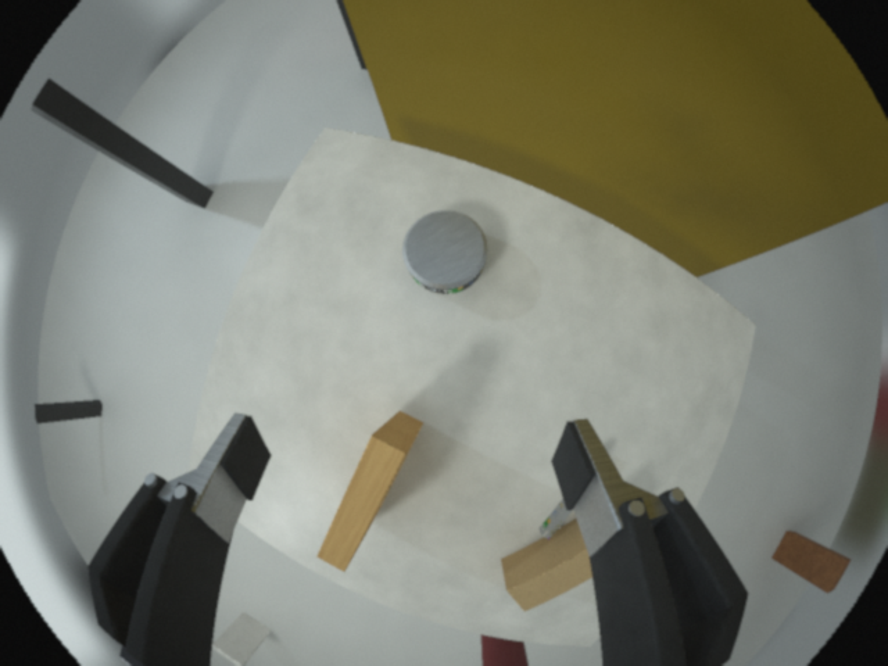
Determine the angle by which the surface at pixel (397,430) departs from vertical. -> about 0°
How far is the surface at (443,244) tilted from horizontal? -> about 0°
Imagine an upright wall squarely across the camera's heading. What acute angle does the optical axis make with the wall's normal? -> about 85°
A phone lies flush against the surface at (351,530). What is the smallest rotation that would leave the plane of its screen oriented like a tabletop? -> about 0°
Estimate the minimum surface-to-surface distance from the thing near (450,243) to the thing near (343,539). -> about 129 mm
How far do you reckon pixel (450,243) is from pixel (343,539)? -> about 288 mm
